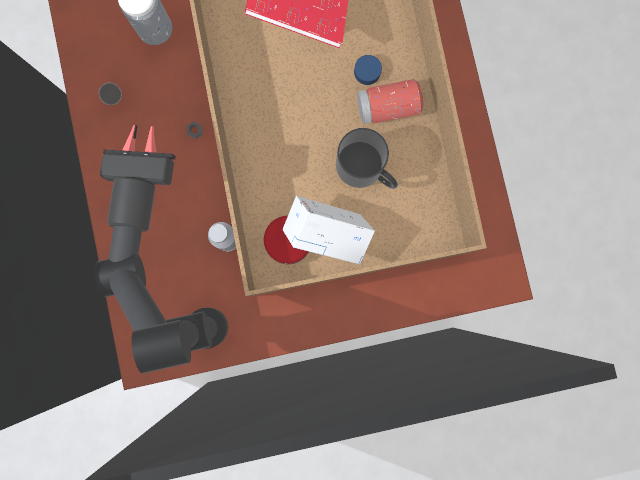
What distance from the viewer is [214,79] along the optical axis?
1241 millimetres

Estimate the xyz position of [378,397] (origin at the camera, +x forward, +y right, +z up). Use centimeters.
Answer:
(112.0, 9.6, -25.9)

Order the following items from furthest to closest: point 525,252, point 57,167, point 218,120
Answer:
point 525,252
point 57,167
point 218,120

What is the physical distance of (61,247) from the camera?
1.522m

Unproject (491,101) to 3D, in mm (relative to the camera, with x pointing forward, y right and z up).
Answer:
(2154, 543, 438)

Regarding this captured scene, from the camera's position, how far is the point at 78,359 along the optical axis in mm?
1476

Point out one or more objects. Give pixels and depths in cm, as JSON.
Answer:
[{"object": "jar", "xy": [390, 101], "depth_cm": 118.5}, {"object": "mug", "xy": [363, 159], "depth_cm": 123.5}]

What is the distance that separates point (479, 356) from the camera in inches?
52.62

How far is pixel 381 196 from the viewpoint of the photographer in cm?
123.4

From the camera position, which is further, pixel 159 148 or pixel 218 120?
pixel 159 148

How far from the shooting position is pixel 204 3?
4.139 ft

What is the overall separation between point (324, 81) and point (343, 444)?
4.012 ft

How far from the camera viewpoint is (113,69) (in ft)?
4.113

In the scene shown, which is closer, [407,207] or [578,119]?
[407,207]

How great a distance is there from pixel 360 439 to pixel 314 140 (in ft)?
3.763

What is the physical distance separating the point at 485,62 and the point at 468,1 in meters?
0.207

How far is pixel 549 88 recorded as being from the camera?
2.159 meters

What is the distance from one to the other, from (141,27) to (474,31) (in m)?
1.318
